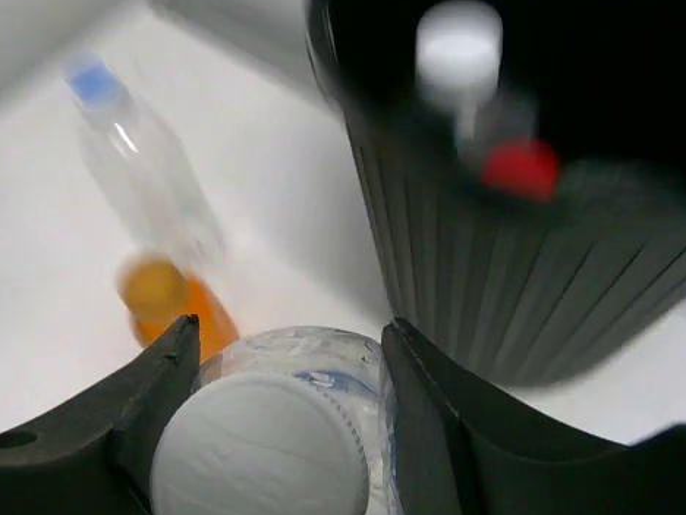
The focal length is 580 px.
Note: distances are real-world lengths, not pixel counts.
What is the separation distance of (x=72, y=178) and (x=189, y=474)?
0.545 metres

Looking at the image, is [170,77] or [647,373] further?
[170,77]

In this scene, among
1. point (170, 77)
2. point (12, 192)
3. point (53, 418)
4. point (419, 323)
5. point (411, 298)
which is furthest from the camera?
point (170, 77)

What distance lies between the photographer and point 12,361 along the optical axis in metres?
0.461

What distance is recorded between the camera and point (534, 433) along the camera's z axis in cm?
7.8

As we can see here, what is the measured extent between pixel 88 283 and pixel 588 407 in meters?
0.408

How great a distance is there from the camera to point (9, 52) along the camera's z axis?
0.704 m

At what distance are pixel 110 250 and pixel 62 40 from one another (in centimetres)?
41.5

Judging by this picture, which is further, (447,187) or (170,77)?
(170,77)

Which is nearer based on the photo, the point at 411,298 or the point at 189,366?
the point at 189,366

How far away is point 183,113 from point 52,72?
19.1cm

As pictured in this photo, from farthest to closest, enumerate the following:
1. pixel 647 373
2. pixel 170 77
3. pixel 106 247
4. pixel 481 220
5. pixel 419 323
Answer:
pixel 170 77, pixel 106 247, pixel 647 373, pixel 419 323, pixel 481 220

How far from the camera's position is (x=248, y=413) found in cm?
8.4

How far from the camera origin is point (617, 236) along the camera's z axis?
0.186 metres

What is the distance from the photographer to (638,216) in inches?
6.96

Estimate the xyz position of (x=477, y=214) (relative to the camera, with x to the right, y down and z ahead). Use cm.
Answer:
(4.7, -1.5, 20.9)

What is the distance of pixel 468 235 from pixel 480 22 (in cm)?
10.5

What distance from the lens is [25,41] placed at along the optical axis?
2.337 feet

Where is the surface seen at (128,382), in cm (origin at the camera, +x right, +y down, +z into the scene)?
(-3.7, 2.2, 9.8)

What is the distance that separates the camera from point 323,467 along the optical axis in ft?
0.267

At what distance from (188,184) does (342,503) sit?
0.366 m

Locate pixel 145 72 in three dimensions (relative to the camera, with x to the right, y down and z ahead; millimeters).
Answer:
(-218, -204, 619)

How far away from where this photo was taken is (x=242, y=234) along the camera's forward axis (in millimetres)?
503
